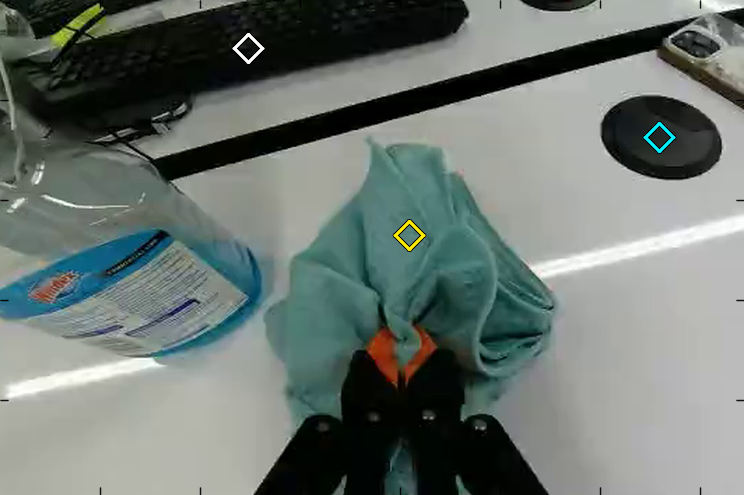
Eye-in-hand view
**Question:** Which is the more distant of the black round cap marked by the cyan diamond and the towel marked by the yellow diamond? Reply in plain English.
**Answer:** The more distant is the black round cap.

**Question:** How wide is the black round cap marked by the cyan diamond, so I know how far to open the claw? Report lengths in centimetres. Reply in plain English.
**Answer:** I'd say 9.1 centimetres.

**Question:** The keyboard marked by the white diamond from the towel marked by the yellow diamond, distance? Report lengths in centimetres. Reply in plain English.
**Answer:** The distance is about 30.4 centimetres.

